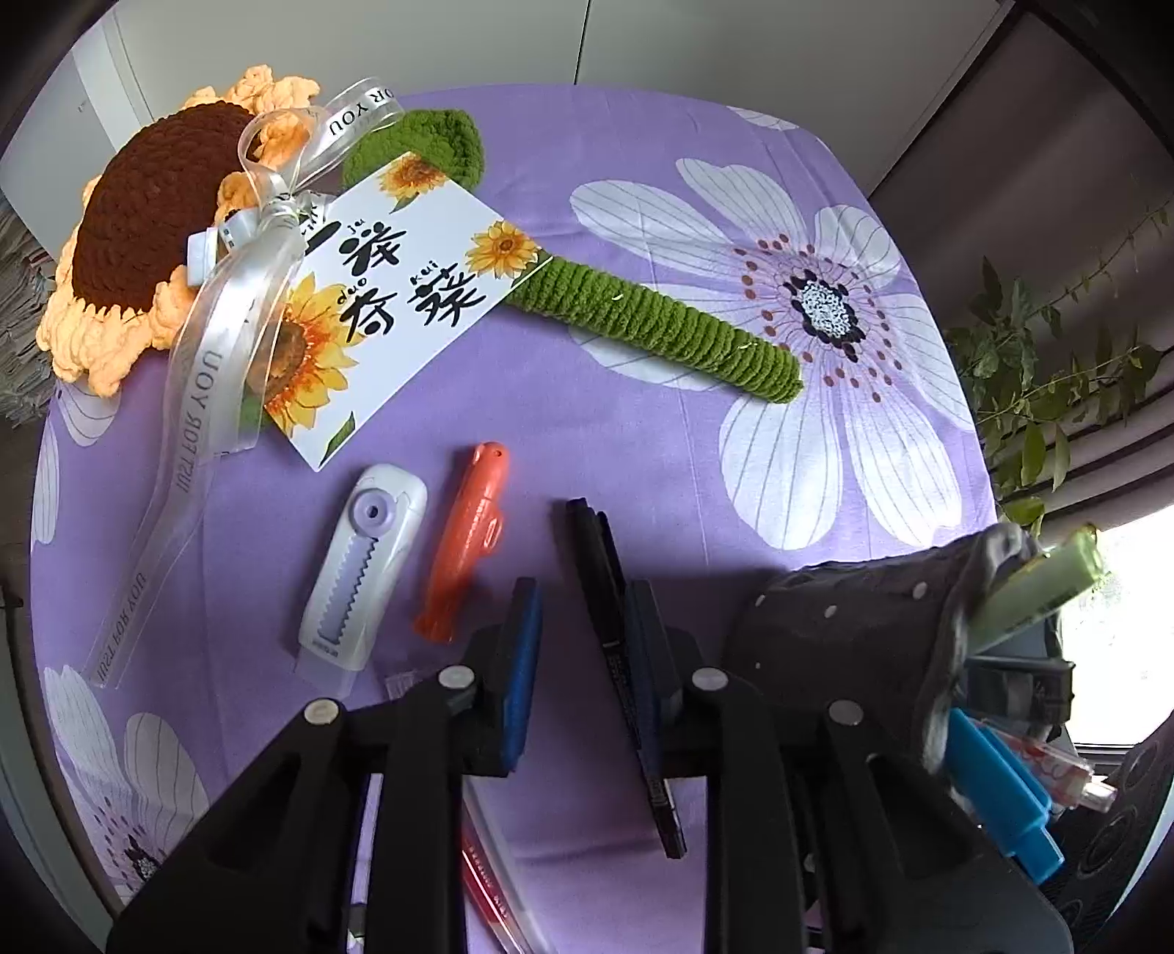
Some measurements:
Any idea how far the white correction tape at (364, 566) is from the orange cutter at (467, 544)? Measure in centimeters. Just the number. 3.4
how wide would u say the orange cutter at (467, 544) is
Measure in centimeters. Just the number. 1.7
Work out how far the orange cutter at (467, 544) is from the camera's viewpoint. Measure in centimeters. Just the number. 13.5
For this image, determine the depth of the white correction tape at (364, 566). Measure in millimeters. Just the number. 125
